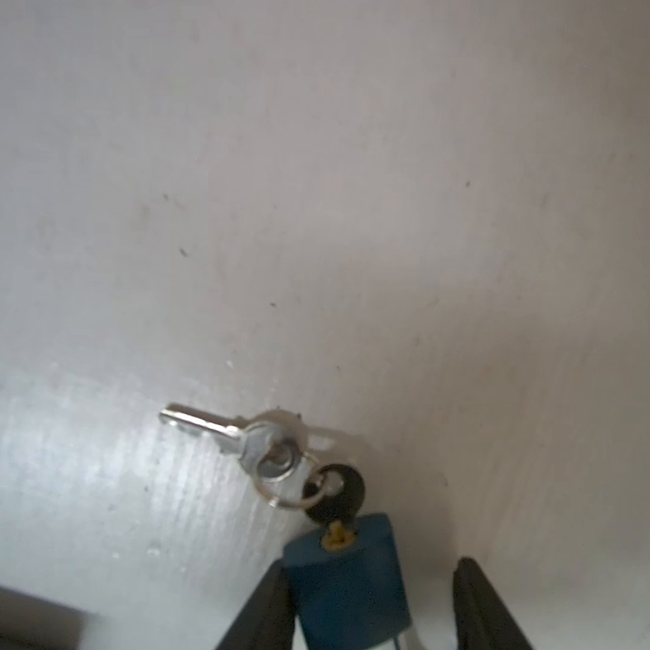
Suppose the spare silver key @ <216, 431> gets nudged to the left in the picture; would it end up more centred?

no

If the spare silver key @ <216, 431> started tipping sideways toward the blue padlock @ <351, 603>, which side of the spare silver key @ <216, 431>, left or right as the camera sees it, would need a brace?

right

